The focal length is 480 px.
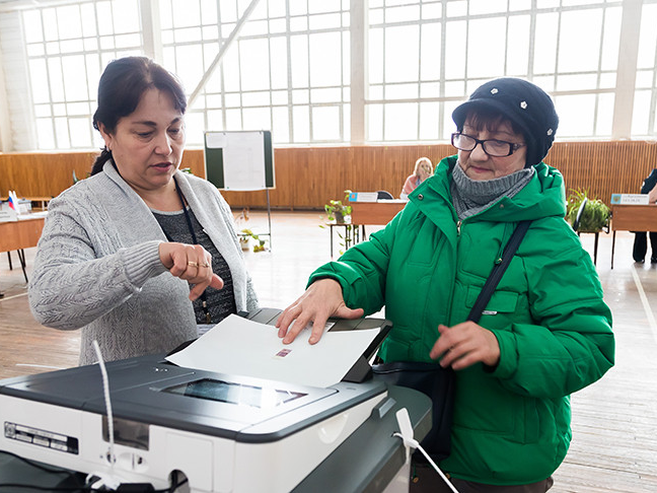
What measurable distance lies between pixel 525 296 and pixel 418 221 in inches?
10.7

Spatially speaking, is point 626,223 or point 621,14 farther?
point 621,14

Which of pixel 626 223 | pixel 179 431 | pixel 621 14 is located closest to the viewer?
pixel 179 431

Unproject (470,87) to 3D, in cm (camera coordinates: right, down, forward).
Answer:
(326, -363, 1081)

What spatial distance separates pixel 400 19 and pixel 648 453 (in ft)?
36.2

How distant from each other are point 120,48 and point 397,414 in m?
15.2

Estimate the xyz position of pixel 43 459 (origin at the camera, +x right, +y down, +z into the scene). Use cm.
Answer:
(-32, 24, 54)

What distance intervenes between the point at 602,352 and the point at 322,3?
1246cm

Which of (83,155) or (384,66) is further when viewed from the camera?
(83,155)

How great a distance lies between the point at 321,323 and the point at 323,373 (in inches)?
6.0

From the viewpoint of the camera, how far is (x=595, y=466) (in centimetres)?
203

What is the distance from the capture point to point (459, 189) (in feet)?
3.31

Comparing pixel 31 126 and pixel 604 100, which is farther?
pixel 31 126

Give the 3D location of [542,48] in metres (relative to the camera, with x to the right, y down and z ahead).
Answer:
(4.69, -4.33, 10.29)

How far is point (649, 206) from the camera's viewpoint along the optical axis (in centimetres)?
527

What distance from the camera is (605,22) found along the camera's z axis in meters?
9.80

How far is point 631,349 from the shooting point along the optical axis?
3.25m

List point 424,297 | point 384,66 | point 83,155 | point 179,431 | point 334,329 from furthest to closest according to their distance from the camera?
point 83,155 → point 384,66 → point 424,297 → point 334,329 → point 179,431

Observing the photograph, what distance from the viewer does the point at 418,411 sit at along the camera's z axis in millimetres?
629

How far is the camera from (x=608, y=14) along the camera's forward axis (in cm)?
976

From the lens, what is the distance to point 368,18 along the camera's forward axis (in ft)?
36.9

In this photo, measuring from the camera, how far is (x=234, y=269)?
1254mm

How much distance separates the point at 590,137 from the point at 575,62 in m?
1.65
